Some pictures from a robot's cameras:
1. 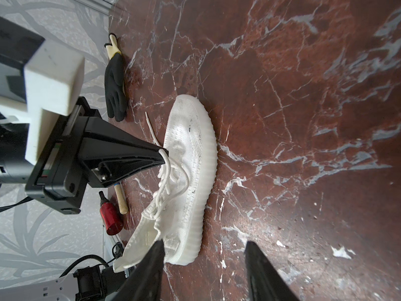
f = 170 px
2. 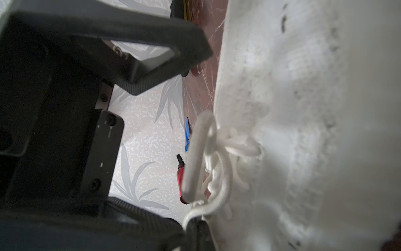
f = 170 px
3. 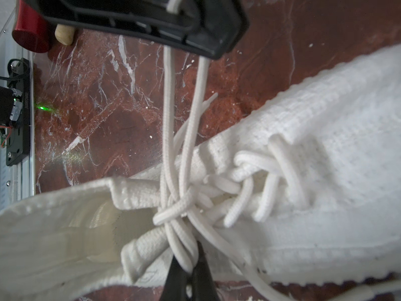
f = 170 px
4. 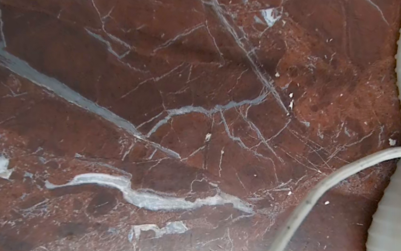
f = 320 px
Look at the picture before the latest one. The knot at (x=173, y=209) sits 6.6 cm from the camera.
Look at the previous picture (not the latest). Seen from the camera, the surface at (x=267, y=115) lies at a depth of 8.7 cm.
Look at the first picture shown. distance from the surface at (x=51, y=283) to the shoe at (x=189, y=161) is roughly 42.1 cm
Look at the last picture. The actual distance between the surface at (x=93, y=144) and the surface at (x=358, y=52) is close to 17.9 cm.
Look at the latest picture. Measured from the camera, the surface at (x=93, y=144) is 19.0 cm away.
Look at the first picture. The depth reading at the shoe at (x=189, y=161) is 22.6 cm.
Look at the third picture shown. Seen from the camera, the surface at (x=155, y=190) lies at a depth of 7.9 cm.
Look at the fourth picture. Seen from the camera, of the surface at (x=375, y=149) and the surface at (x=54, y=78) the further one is the surface at (x=375, y=149).
